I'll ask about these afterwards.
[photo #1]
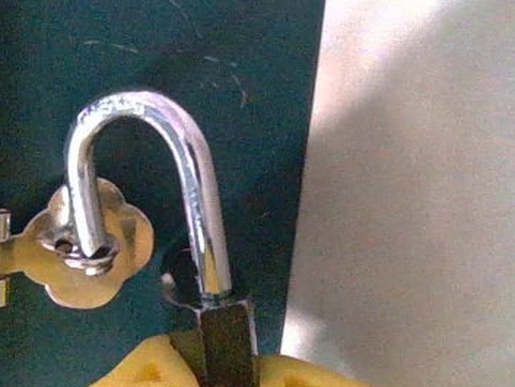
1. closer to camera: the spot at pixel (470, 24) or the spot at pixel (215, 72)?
The spot at pixel (470, 24).
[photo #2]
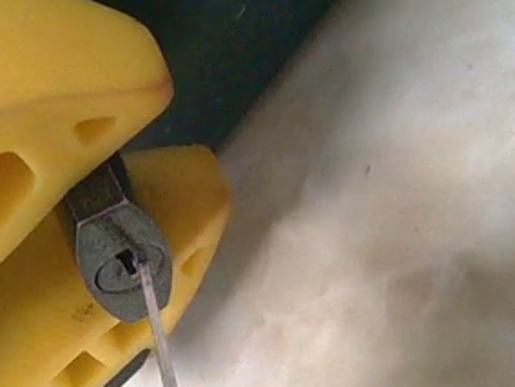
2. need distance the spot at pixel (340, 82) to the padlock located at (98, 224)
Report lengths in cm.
5.7 cm.
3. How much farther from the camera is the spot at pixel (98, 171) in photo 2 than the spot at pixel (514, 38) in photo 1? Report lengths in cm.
2.4 cm.
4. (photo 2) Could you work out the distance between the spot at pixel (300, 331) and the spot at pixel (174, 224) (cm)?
3.3 cm.
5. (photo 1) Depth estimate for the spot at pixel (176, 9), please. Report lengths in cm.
9.6 cm.
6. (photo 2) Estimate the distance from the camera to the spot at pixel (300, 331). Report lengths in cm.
13.0 cm.
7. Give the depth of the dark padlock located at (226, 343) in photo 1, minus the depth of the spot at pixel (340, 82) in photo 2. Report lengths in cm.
-5.4 cm.
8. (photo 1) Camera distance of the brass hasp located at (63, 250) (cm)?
9.4 cm.
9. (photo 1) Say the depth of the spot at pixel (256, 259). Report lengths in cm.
11.5 cm.
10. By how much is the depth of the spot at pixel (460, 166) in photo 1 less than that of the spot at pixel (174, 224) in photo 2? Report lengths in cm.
3.4 cm.
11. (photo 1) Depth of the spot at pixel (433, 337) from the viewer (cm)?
8.7 cm.
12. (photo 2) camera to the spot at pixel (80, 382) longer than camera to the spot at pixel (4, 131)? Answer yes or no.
Yes.
